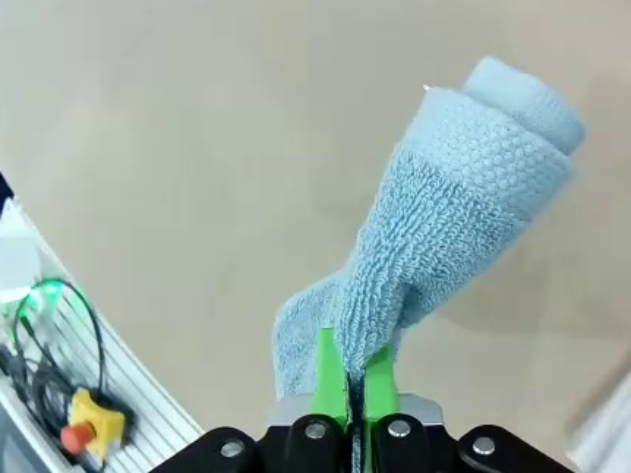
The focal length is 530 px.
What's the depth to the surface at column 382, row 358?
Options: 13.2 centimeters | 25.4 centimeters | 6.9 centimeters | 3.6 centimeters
13.2 centimeters
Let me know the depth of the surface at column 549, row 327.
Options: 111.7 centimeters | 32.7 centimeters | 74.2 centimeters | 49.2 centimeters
32.7 centimeters
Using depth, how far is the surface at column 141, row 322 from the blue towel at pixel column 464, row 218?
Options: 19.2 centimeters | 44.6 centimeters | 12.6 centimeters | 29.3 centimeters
44.6 centimeters
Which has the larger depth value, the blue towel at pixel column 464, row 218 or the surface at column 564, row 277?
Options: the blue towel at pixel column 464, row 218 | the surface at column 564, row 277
the surface at column 564, row 277
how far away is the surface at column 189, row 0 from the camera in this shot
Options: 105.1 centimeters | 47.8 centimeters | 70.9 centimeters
47.8 centimeters
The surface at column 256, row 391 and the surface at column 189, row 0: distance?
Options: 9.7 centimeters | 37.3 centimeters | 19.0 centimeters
37.3 centimeters
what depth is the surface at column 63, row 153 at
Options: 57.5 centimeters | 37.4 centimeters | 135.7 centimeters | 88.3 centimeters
57.5 centimeters
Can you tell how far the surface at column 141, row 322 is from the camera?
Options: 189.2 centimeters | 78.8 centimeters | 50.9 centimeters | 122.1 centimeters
50.9 centimeters
